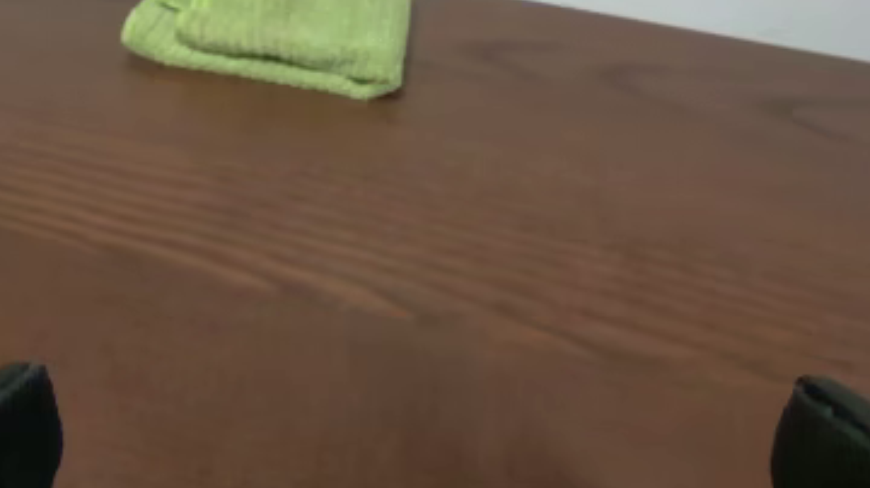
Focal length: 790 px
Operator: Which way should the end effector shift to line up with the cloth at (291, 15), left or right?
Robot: left
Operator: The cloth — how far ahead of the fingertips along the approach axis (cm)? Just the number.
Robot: 39.3
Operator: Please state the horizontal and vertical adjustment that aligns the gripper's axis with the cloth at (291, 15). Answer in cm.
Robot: 7.5 left / 7.5 down
